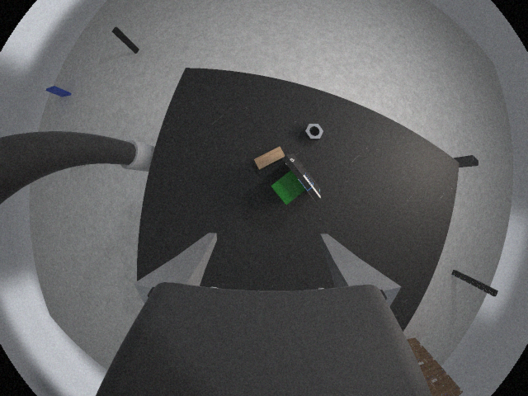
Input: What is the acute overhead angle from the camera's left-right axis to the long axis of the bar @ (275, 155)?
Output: 27°
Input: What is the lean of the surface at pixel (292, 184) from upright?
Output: 90°
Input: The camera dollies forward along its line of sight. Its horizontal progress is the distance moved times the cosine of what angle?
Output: 86°
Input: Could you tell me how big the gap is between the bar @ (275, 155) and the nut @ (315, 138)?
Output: 0.07 metres
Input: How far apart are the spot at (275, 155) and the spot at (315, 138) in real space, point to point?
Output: 0.10 metres
